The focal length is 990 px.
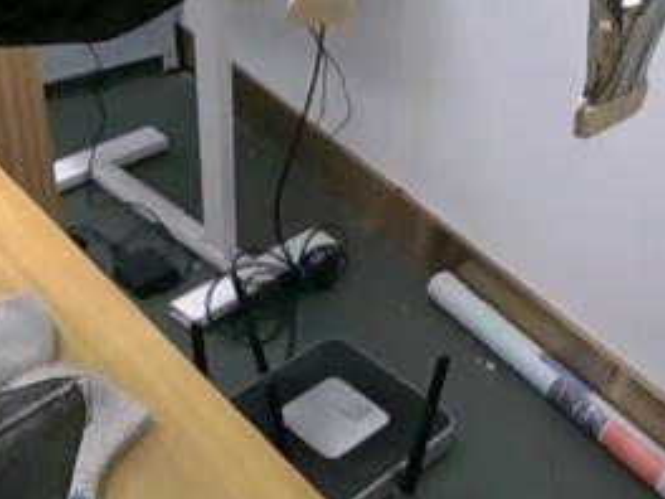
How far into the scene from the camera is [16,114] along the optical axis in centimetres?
66.0

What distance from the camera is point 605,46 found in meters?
0.278

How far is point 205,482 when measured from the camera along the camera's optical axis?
0.386 metres

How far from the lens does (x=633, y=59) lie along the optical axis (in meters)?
0.281

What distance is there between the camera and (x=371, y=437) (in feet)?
3.800

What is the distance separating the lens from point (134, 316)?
46.5cm

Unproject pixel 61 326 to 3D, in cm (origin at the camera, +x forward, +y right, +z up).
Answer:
(45.9, -12.6, -3.6)

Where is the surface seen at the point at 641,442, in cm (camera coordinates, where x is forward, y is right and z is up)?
(118.4, 37.7, -23.5)

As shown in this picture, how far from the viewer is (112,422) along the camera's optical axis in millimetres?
398

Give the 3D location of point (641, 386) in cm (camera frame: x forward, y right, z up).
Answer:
(121.4, 38.6, -17.1)

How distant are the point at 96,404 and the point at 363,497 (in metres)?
0.734

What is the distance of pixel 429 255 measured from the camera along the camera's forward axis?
1518 millimetres

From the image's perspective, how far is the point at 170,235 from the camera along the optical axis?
4.906 ft
